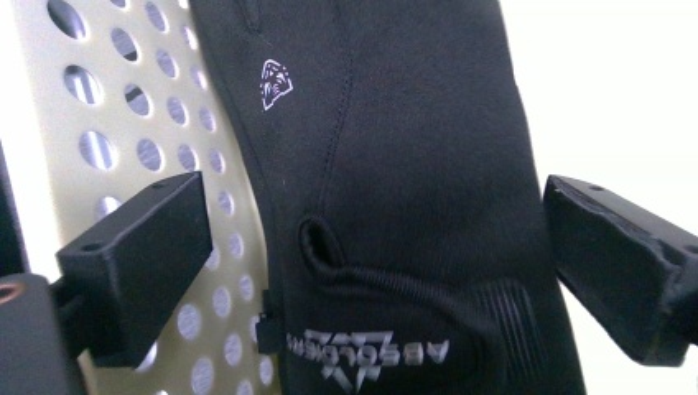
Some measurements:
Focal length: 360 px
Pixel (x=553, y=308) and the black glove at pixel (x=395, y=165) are 2.0 inches apart.
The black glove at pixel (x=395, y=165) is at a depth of 3.5 inches.
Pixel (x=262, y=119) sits 4.2 inches from the camera.
